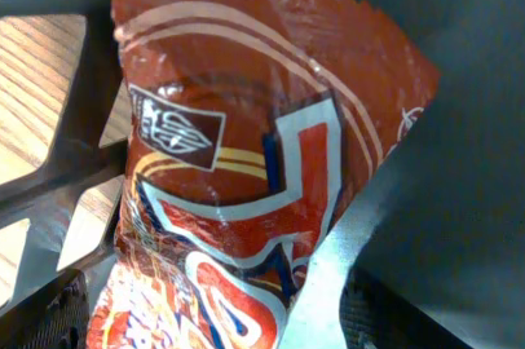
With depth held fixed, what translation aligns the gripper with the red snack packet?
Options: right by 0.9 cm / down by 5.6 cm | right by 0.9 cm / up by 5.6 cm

right by 0.9 cm / up by 5.6 cm

